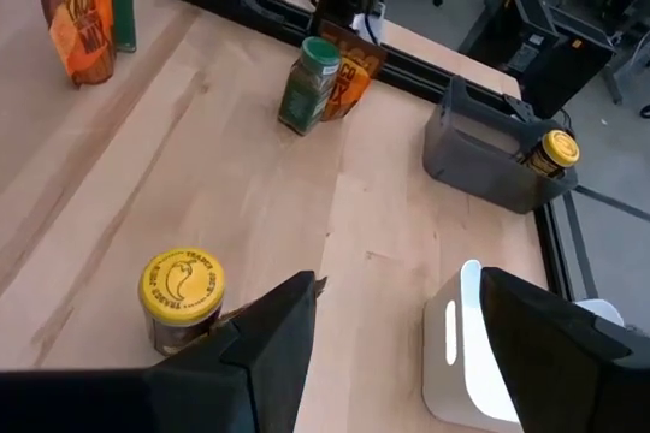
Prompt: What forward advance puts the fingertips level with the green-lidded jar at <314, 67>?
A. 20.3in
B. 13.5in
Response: B

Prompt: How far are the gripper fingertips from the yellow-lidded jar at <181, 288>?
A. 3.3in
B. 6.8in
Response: B

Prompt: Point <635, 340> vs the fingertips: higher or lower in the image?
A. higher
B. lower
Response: B

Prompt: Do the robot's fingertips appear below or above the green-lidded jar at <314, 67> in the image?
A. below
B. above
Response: A

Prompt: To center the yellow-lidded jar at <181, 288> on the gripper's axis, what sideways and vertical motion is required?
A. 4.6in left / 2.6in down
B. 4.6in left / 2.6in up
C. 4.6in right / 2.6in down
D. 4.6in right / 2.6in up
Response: A

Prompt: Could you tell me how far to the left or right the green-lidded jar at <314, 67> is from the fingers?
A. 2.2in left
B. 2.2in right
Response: A

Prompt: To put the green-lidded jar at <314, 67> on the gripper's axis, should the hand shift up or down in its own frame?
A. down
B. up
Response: B

